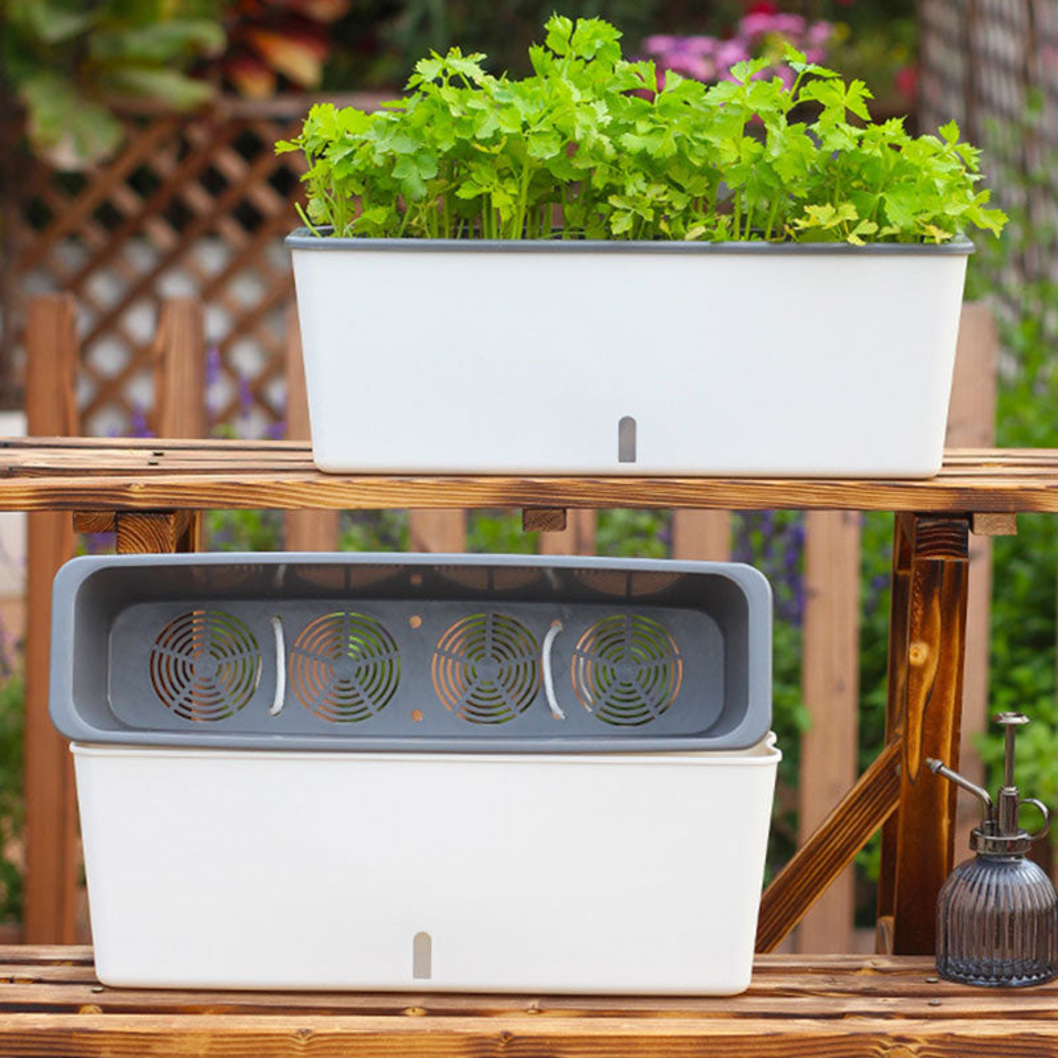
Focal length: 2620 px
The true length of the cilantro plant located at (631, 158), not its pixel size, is 0.42 m.
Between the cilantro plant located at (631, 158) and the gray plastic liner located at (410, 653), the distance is 0.33 m.
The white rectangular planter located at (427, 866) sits 1.54 m from the camera.
